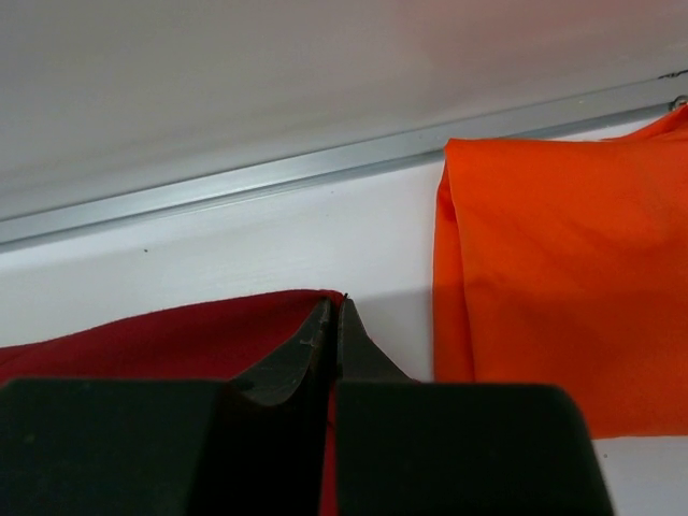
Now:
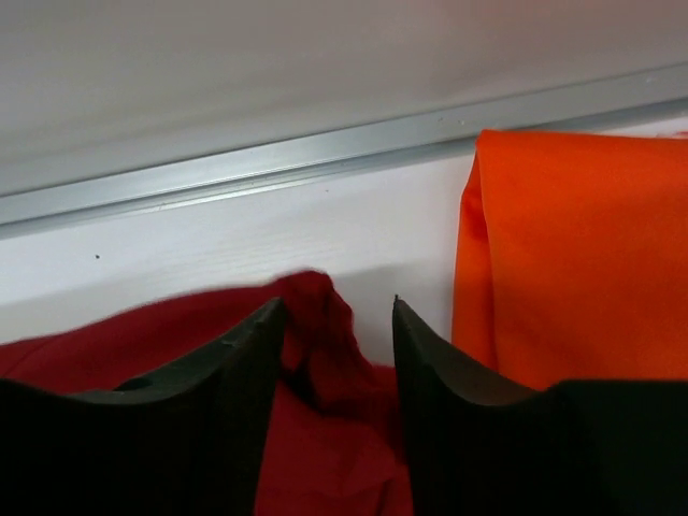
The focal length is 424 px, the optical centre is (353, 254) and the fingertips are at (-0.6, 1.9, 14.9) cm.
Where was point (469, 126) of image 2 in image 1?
[444, 139]
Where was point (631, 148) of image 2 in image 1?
[565, 150]
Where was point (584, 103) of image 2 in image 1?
[532, 119]
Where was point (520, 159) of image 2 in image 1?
[478, 159]
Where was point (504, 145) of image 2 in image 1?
[467, 150]
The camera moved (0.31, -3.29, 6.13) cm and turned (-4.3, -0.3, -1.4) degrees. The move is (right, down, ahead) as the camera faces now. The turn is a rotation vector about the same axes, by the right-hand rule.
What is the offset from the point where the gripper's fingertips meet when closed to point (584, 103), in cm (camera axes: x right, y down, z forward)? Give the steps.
In image 1: (532, 119)
Lens distortion: small
Without the rotation = (532, 119) rotated by (4.3, 0.3, 1.4) degrees = (543, 87)
Disparity in x = 543 - 584 = -41 px
Pixels from centre = 543 - 353 = 190 px
Depth = (focal length · move right - pixels from centre · move ahead) / disparity = (424 · 0.31 - 190 · 6.13) / (-41) = (131.44 - 1164.7) / (-41) = -1033.26 / (-41) = 25.2 cm
Right of the camera ≈ 14.0 cm
Down from the camera ≈ -9.1 cm
Offset = (right, down, depth) - fingertips = (14.0, -9.1, 25.2) - (-0.6, 1.9, 14.9) = (14.6, -11.0, 10.3) cm
Is that point where the fingertips would close? no
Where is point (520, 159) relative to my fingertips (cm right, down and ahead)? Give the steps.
In image 1: (478, 159)
Lens distortion: small
Without the rotation = (478, 159) rotated by (4.3, 0.3, 1.4) degrees = (486, 128)
Disparity in x = 486 - 520 = -34 px
Pixels from centre = 486 - 353 = 133 px
Depth = (focal length · move right - pixels from centre · move ahead) / disparity = (424 · 0.31 - 133 · 6.13) / (-34) = (131.44 - 815.29) / (-34) = -683.85 / (-34) = 20.1 cm
Right of the camera = (x - centre x) · depth / focal length = (520 - 353) · 20.1 / 424 = 7.9 cm
Down from the camera = (y - centre y) · depth / focal length = (159 - 254) · 20.1 / 424 = -4.5 cm
Offset = (right, down, depth) - fingertips = (7.9, -4.5, 20.1) - (-0.6, 1.9, 14.9) = (8.5, -6.4, 5.2) cm
Is that point where the fingertips would close? no
